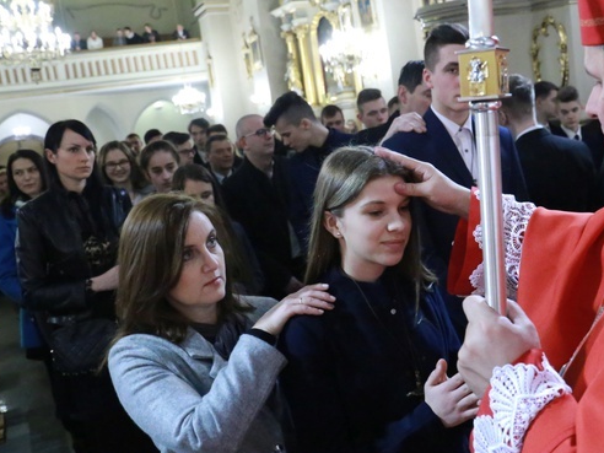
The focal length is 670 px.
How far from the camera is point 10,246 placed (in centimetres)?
412

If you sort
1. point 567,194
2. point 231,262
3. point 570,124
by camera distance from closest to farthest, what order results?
point 231,262
point 567,194
point 570,124

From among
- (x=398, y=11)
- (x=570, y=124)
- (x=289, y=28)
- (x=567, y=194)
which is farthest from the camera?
(x=289, y=28)

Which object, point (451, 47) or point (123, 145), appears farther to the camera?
point (123, 145)

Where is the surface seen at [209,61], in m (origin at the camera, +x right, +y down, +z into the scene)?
(-2.59, -4.64, 19.46)

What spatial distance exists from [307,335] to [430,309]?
397mm

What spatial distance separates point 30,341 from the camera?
4113mm

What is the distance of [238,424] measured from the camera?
1.48 m

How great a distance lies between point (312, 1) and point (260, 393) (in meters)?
12.8

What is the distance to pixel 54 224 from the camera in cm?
298

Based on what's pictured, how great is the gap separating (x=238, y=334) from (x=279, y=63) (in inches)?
599

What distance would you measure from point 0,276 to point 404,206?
295cm

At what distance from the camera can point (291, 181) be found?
3895mm

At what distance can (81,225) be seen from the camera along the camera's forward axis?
3.05 meters

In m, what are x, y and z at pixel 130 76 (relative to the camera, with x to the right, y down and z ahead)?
(-4.82, -4.24, 19.74)

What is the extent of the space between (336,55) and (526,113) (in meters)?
8.19

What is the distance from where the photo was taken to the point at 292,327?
162 centimetres

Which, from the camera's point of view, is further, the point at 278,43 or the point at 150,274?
the point at 278,43

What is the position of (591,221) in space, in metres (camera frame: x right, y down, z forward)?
(0.61, -0.01, 1.38)

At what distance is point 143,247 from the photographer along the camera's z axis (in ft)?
5.78

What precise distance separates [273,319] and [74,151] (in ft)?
5.88

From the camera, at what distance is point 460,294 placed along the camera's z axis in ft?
5.68

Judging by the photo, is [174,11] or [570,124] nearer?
[570,124]
